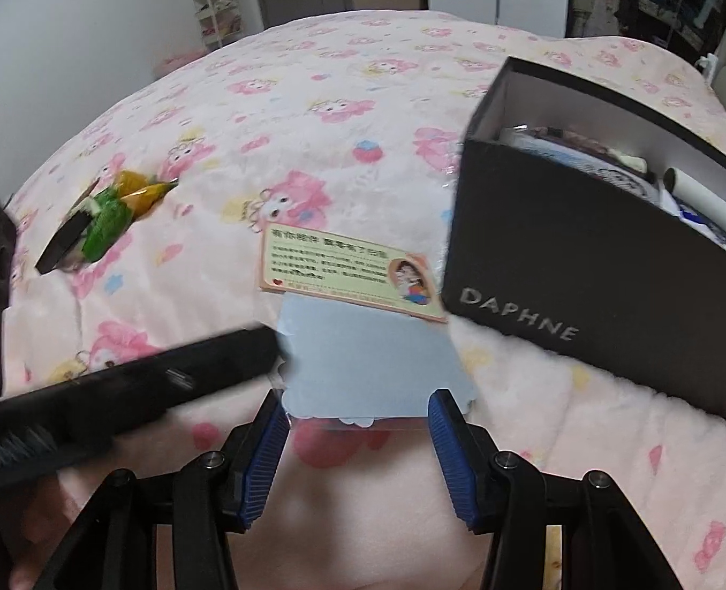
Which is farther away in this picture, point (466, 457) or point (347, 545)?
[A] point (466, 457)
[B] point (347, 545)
B
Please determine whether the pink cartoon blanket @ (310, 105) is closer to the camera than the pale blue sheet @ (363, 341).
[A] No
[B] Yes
A
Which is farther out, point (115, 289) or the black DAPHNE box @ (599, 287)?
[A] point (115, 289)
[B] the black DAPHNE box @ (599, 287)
A
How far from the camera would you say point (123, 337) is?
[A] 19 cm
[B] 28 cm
A
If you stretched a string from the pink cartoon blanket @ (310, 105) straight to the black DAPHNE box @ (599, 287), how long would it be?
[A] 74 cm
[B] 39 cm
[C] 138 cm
B
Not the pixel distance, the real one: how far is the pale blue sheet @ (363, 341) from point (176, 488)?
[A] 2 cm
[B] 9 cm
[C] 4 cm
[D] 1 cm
B
